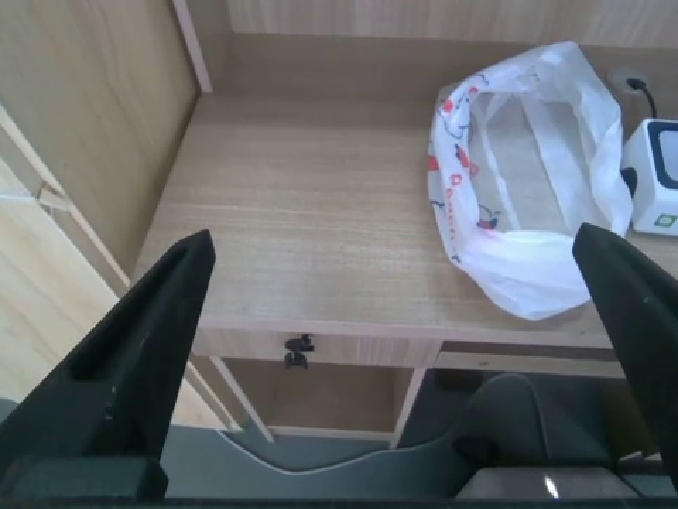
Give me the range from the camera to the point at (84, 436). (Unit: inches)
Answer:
2.8in
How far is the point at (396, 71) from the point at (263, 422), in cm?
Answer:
66.7cm
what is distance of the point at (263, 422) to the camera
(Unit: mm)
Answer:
906mm
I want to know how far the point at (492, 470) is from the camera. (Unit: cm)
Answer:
99.9cm
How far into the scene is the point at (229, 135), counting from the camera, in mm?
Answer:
581mm
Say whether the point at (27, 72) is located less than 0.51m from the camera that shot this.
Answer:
yes
